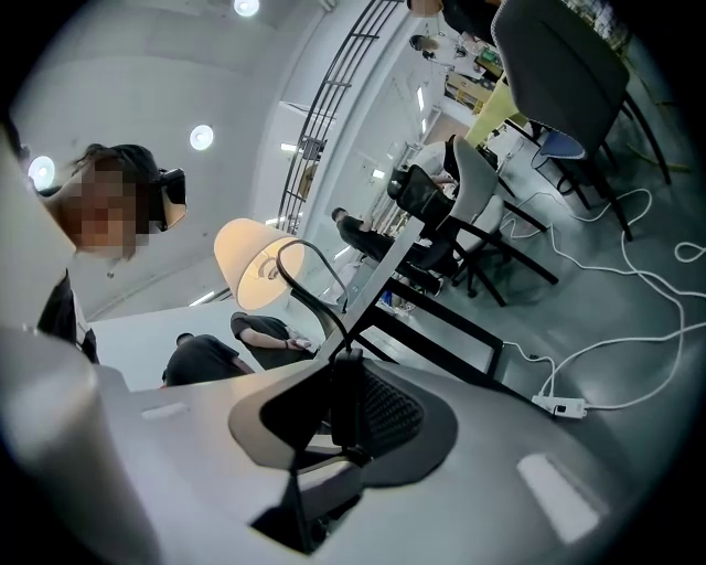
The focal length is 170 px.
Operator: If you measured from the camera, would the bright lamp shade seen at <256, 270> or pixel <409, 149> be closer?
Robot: bright lamp shade seen at <256, 270>
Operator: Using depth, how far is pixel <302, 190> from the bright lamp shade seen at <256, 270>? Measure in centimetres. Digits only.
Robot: 399.9
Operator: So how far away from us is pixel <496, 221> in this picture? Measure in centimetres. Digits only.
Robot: 58.7
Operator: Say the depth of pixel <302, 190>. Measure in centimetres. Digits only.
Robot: 365.8
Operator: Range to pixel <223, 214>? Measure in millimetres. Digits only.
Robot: 3993
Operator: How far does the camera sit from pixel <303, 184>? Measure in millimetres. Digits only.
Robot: 3593
